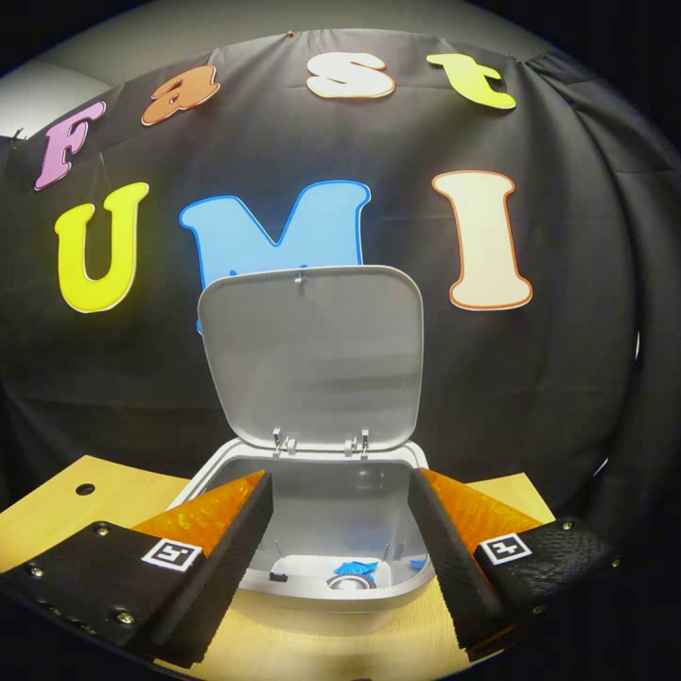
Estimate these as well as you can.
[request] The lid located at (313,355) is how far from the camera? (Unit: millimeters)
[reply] 258
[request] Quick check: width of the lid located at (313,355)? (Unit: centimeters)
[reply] 19.6
